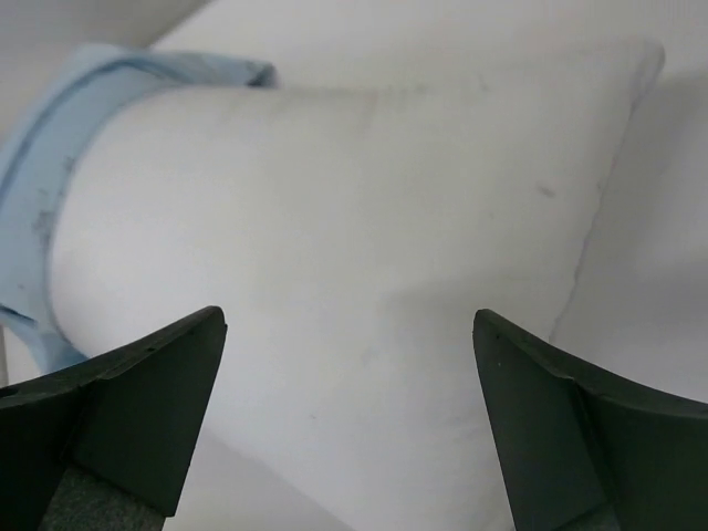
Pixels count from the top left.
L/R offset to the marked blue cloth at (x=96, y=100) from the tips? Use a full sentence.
Seen from the wrist camera, the marked blue cloth is offset from the fingertips by 235 millimeters to the left.
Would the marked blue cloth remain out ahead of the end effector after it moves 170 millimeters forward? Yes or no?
Yes.
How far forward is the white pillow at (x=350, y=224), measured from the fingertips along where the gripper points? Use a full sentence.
The fingertips would draw level with the white pillow at (x=350, y=224) after a forward move of 96 millimeters.
